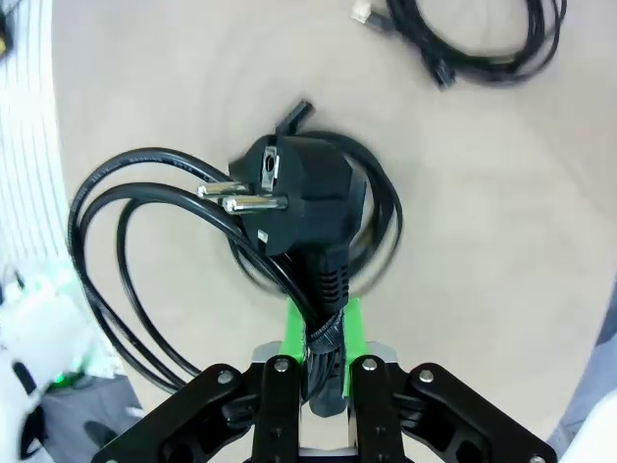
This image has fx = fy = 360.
How far from the point at (111, 262) is the point at (539, 103)? Use mm.
Around 432 mm.
Please verify whether the lens is less than 790 mm from the point at (111, 262). (yes/no)
Yes.
Need to know the nearer one: the point at (177, 439) or the point at (521, 191).
The point at (177, 439).
Can you measure the point at (520, 288) to the point at (265, 310)? Use mm.
Around 253 mm.
Give me the depth of the point at (520, 288). Use mm.
Around 306 mm.
